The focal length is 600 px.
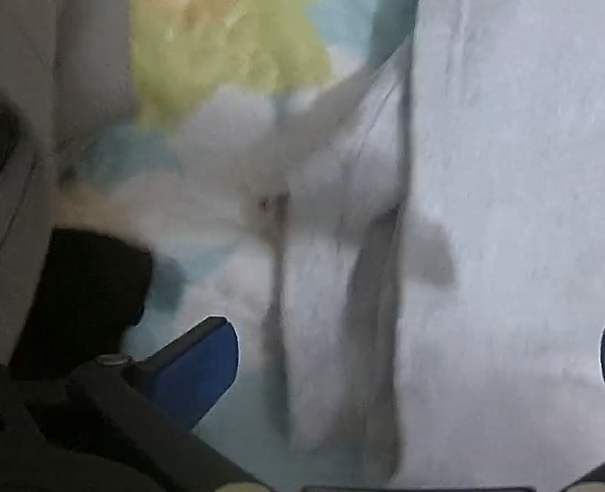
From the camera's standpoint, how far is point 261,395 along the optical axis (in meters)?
0.188

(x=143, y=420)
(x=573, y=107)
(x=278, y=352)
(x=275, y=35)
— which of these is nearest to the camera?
(x=143, y=420)

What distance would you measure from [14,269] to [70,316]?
21 millimetres

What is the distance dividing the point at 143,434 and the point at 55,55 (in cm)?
13.0

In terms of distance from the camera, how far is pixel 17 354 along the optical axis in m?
0.157

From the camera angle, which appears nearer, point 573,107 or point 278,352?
point 278,352

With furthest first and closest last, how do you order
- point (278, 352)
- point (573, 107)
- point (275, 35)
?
point (573, 107) > point (275, 35) > point (278, 352)

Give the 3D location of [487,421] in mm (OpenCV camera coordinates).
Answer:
(61, 61, 192)

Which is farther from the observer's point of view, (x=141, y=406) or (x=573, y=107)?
(x=573, y=107)

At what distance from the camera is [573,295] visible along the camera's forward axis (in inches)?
8.85

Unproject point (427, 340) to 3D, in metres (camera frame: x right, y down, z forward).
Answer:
(0.041, 0.032, 0.195)

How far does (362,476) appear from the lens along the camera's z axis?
0.184 m

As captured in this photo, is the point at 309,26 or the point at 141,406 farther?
the point at 309,26

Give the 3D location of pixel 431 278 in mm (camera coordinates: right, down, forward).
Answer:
(44, 11, 205)

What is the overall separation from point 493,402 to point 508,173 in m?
0.095

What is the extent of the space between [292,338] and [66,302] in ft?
0.239

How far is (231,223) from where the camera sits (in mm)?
204

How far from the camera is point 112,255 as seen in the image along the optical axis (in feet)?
0.570

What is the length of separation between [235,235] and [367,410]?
0.236ft

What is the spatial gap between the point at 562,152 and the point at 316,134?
0.113 m

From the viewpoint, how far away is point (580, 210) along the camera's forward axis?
0.788 ft

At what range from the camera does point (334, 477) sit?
0.183 m

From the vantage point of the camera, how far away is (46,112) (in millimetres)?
147
